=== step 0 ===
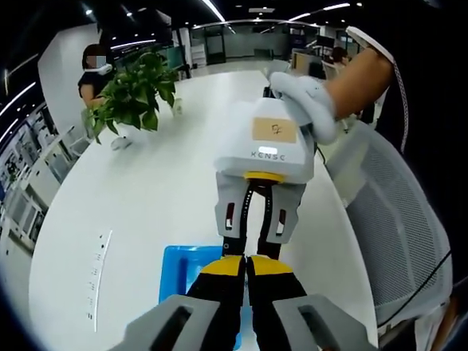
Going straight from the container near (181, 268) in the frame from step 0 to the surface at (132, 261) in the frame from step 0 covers 5 in.
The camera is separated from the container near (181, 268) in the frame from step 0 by 10 in.
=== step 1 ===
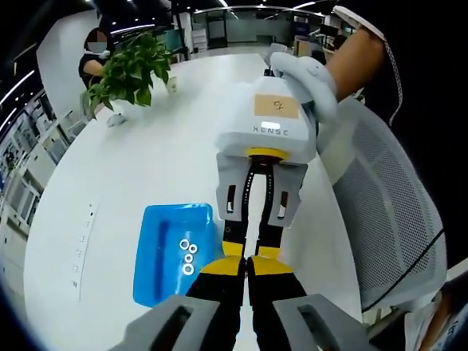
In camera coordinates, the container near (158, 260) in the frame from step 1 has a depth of 10 in.
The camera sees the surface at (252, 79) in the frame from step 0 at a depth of 45 in.
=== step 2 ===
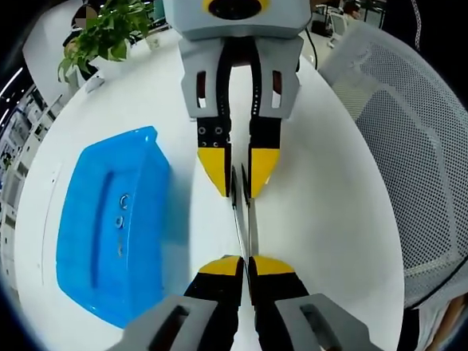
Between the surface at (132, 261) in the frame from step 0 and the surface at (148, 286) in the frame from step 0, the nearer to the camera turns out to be the surface at (148, 286) in the frame from step 0.
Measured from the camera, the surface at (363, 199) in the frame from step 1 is 11 in away.
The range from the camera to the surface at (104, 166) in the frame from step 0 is 22 in.
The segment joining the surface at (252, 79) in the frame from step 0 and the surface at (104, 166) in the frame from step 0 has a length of 45 in.
